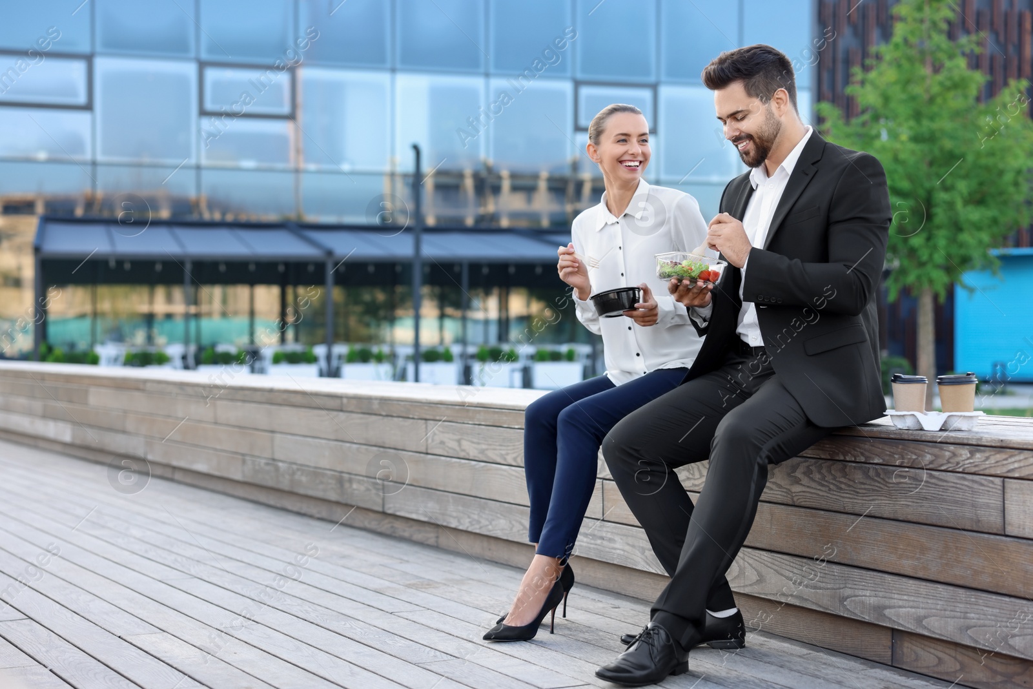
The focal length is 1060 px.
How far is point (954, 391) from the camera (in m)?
2.910
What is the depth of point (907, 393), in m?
3.010
